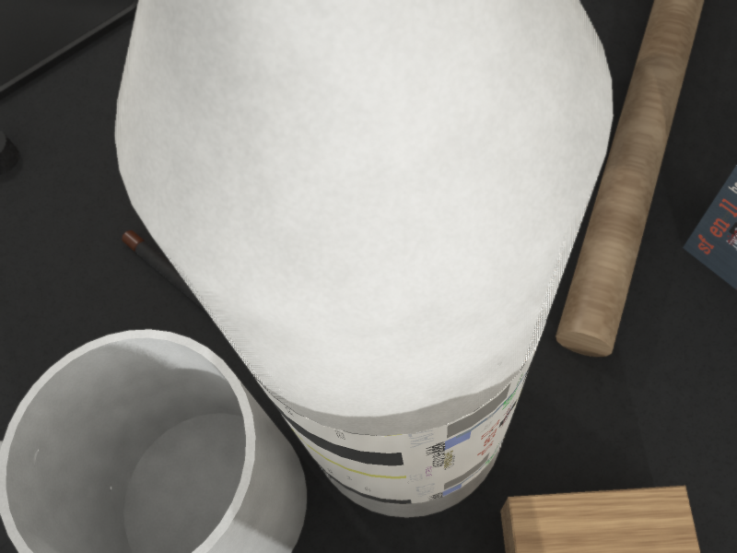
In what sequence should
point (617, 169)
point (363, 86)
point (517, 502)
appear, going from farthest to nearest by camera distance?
point (617, 169)
point (517, 502)
point (363, 86)

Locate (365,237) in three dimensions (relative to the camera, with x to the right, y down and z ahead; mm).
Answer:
(0, -6, 108)

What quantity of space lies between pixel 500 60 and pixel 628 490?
23.1 cm

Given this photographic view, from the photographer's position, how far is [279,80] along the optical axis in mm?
95

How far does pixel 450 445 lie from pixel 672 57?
10.59 inches

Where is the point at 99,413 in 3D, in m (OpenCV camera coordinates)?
(-0.103, 0.052, 0.293)

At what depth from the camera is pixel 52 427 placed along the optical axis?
26.9cm

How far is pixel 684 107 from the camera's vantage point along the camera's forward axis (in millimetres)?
403

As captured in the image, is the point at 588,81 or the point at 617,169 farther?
the point at 617,169

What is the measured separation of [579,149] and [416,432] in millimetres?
92

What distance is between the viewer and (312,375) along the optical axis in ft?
0.486

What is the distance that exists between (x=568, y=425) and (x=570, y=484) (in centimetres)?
2.6

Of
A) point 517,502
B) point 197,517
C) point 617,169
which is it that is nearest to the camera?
point 517,502

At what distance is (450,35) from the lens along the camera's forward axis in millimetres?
94

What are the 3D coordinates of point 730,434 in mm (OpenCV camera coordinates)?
(157, 69, 332)

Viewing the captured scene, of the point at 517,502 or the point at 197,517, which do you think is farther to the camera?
the point at 197,517

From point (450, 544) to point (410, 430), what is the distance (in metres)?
0.159

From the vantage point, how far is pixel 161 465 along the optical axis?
0.342 m

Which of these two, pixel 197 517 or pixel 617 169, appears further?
pixel 617 169

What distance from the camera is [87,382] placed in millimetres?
273

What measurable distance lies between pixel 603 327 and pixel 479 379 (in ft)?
0.605

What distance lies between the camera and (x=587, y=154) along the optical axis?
0.121 m

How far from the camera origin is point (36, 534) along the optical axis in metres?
0.246
